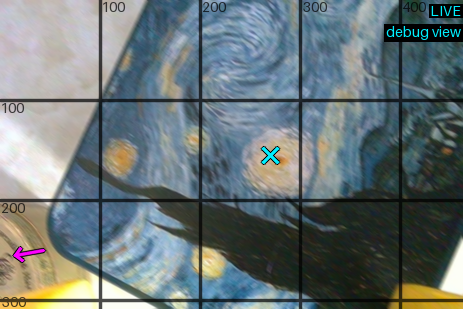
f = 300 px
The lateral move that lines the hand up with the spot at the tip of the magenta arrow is 11 centimetres left.
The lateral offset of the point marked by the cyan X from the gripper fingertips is 1 centimetre right.
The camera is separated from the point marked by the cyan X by 11 centimetres.
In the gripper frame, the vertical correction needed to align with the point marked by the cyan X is 4 centimetres up.
